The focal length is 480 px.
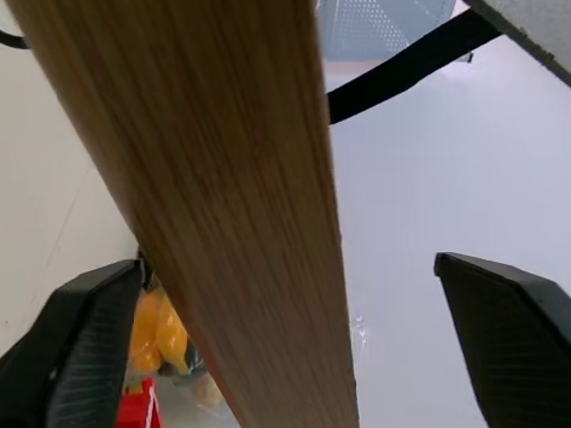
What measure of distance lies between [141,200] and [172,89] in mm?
22

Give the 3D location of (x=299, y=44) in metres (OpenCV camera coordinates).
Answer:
(0.002, -0.025, 0.070)

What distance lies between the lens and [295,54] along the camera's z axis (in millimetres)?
71

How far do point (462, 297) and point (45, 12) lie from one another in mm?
89

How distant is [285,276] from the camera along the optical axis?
10.2cm

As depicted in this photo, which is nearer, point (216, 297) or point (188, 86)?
point (188, 86)

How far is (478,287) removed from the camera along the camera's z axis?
90 millimetres

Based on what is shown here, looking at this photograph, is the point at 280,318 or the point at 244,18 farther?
the point at 280,318

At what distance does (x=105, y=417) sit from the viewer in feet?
0.248

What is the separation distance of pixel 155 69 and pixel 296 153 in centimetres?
2.7

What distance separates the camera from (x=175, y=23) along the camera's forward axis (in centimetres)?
6.7

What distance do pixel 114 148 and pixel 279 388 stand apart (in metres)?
0.088

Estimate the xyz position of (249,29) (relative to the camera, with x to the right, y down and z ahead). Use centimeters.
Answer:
(-0.5, -2.6, 6.8)

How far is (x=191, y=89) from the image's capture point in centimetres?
7.3

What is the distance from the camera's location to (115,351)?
0.272 feet

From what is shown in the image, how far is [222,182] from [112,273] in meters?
0.027

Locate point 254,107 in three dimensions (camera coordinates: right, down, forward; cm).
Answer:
(-0.5, -1.7, 7.6)

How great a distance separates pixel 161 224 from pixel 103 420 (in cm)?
3.5

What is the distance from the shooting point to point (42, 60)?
0.224ft

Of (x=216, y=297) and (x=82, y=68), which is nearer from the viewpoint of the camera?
(x=82, y=68)

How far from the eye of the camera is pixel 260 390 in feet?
0.438
